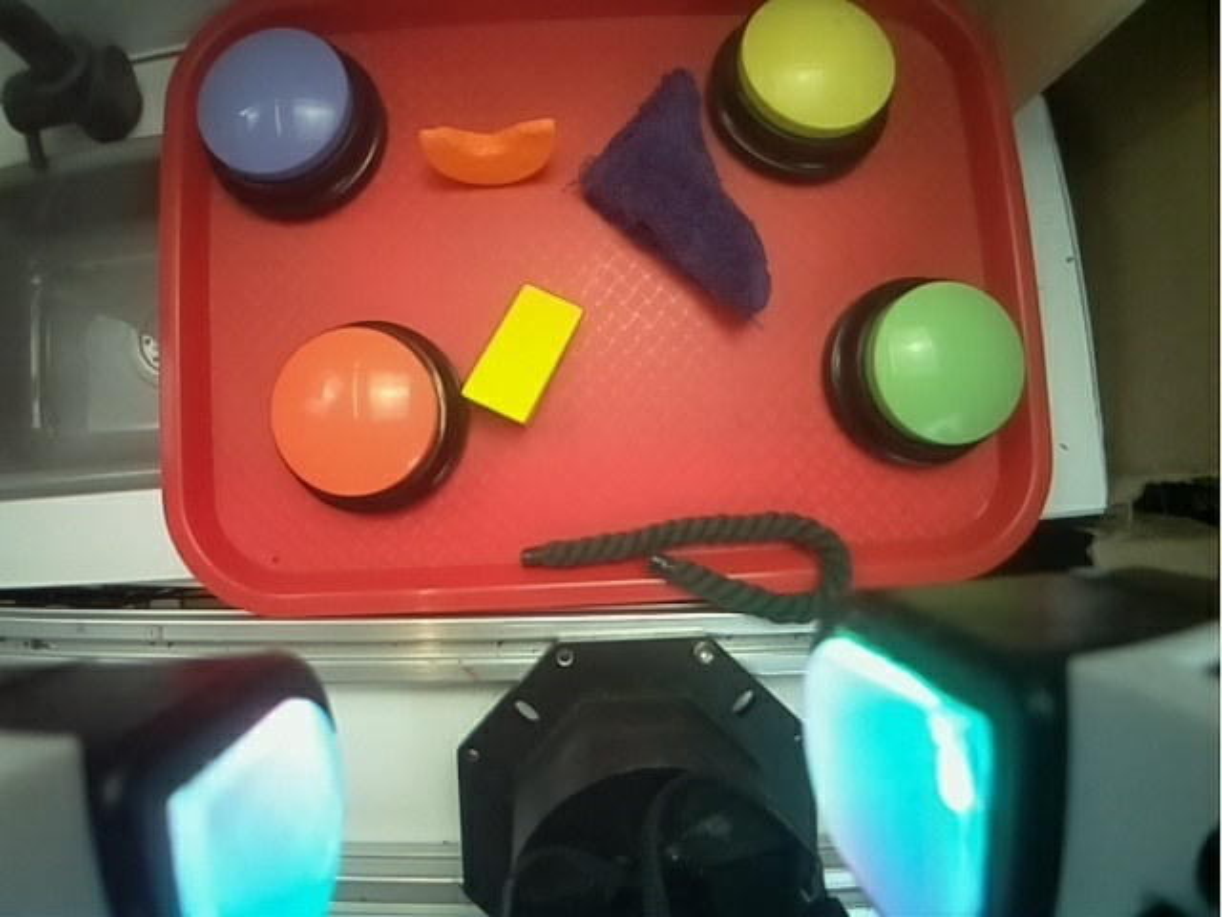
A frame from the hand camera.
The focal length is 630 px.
### I'd like the distance from the camera to the crescent located at column 489, row 149. Report lengths in centimeters. Just the number.
27.9

### How long is the crescent located at column 489, row 149 from one end to the other? Report lengths in centimeters. Just the number.
5.7

